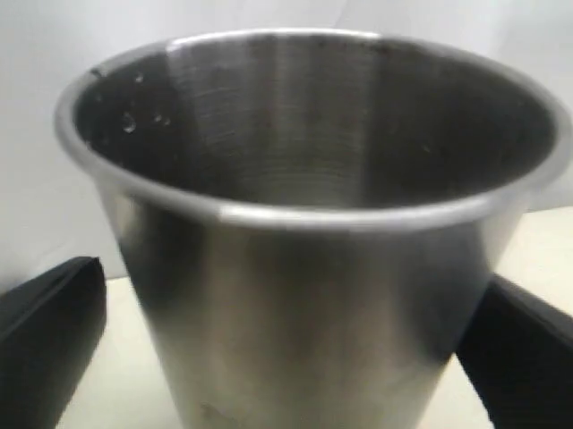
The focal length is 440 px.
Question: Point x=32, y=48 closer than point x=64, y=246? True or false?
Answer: true

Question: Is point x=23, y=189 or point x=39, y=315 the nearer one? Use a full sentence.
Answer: Looking at point x=23, y=189 and point x=39, y=315, the camera sits closer to point x=39, y=315.

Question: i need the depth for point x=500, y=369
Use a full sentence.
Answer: Point x=500, y=369 appears at a camera distance of 3.9 in.

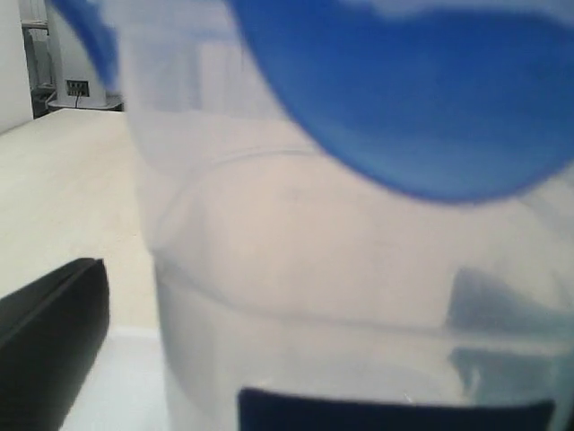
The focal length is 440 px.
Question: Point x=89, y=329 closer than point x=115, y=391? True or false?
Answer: true

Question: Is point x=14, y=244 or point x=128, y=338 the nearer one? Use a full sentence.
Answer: Looking at point x=14, y=244 and point x=128, y=338, the camera sits closer to point x=128, y=338.

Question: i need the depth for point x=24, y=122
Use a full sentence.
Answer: Point x=24, y=122 appears at a camera distance of 23.8 in.

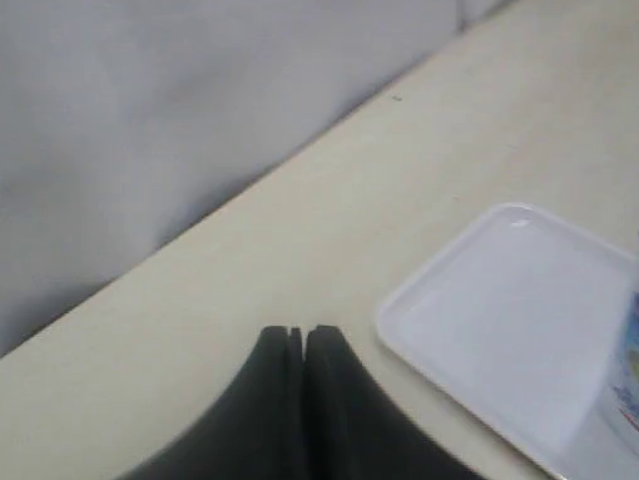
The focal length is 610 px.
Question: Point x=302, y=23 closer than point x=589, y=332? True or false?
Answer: false

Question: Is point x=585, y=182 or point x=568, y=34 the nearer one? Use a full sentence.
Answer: Looking at point x=585, y=182 and point x=568, y=34, the camera sits closer to point x=585, y=182.

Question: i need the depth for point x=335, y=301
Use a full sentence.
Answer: Point x=335, y=301 appears at a camera distance of 19.2 in.

